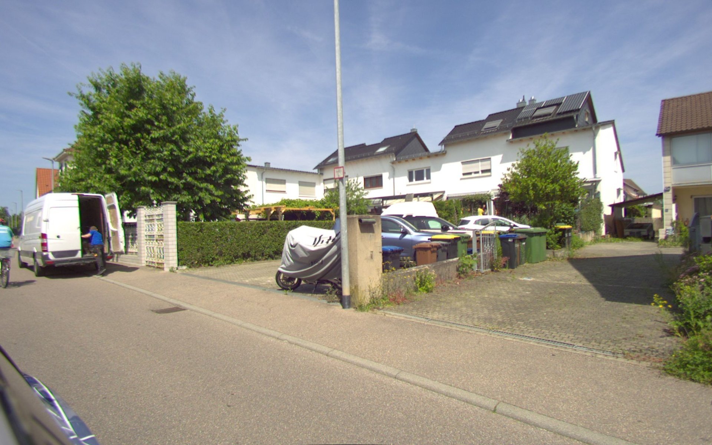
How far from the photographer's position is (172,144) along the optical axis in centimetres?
1473

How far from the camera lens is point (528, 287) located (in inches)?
298

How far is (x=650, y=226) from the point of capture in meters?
23.0

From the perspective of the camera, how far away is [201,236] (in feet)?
42.6

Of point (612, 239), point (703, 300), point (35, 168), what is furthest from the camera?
point (35, 168)

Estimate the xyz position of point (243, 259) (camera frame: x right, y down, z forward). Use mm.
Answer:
(-4150, 1430, 14326)

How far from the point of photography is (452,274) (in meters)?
8.77

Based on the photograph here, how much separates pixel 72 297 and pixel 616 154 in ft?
108

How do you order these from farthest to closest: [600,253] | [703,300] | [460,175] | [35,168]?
[35,168]
[460,175]
[600,253]
[703,300]

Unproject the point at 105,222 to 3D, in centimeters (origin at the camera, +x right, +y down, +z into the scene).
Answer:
(-846, 4, 1276)

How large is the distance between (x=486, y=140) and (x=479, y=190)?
3682 millimetres

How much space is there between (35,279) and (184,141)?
735 centimetres

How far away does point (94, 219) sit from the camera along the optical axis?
1384 centimetres

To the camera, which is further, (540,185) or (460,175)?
(460,175)

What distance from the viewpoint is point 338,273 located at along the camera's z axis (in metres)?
7.46

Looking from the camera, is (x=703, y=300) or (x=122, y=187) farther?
(x=122, y=187)

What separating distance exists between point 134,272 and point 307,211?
15.1 m

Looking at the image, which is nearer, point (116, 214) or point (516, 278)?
point (516, 278)

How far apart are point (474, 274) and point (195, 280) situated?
718cm

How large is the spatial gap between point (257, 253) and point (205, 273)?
3292 mm

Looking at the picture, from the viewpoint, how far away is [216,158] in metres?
16.6

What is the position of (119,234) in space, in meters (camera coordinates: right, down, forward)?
(-7.53, 0.42, 12.05)

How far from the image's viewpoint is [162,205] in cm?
1494
